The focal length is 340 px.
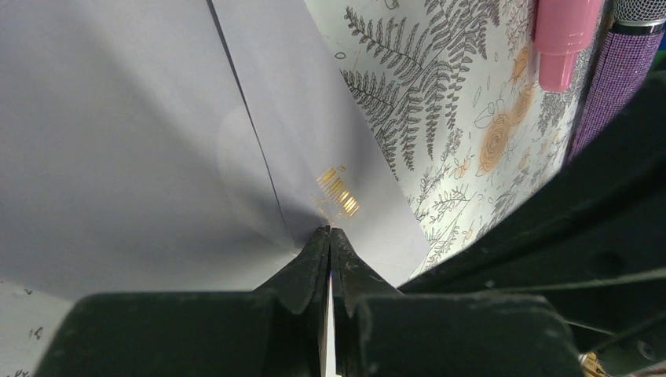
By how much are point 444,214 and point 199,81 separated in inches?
7.36

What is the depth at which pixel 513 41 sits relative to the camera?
0.21 metres

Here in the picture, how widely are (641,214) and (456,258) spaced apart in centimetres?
5.7

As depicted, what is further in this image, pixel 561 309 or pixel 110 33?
pixel 561 309

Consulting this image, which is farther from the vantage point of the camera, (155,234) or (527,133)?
(527,133)

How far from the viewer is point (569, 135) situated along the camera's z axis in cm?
37.8

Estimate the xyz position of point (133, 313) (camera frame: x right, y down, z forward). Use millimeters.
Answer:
(-20, 12, 33)

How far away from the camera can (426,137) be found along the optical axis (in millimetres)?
184

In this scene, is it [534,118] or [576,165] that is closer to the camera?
[576,165]

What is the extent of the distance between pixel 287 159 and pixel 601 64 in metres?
0.36

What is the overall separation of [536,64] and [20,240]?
0.981ft

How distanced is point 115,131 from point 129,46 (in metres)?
0.02

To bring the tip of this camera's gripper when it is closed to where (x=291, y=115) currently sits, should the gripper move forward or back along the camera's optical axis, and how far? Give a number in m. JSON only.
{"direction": "back", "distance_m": 0.031}

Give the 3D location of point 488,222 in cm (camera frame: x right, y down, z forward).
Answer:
(13.8, 2.7, 30.1)

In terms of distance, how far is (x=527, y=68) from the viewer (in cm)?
24.0

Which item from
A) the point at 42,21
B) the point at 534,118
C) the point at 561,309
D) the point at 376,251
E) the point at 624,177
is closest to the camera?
the point at 42,21

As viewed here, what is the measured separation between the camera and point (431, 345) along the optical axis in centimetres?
3.1

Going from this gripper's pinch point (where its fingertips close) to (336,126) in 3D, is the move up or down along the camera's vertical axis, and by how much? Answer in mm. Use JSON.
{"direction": "up", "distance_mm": 45}

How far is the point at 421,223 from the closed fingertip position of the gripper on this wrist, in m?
0.09

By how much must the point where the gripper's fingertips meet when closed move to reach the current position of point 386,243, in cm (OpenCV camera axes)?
(3.2, 1.1, 4.5)

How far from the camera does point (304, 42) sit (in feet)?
0.37

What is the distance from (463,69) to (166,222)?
0.546 feet

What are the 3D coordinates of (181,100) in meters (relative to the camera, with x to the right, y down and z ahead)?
(-0.042, -0.025, 0.092)

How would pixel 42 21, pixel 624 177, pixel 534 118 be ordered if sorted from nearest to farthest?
1. pixel 42 21
2. pixel 624 177
3. pixel 534 118

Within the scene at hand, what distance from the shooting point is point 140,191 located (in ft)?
0.31

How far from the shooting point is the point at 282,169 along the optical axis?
124mm

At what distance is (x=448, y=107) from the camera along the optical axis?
18.9 cm
